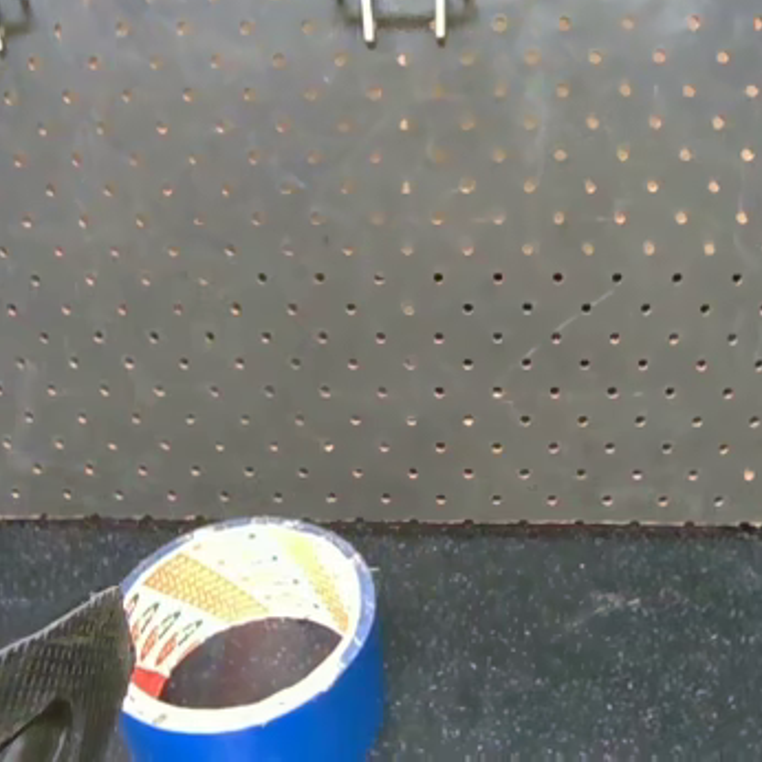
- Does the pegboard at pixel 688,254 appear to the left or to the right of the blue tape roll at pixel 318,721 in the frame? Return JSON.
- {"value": "right"}
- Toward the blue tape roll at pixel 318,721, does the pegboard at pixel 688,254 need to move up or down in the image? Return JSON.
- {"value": "down"}
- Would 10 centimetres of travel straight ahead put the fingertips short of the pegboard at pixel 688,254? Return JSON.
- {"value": true}
